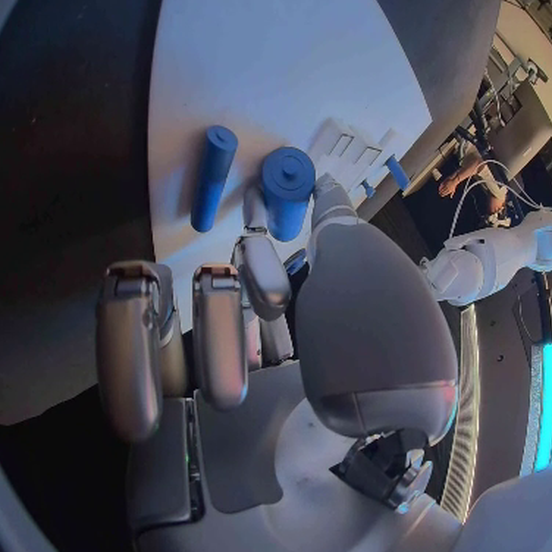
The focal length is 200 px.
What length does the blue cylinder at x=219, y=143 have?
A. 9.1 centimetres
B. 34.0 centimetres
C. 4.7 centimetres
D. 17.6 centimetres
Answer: C
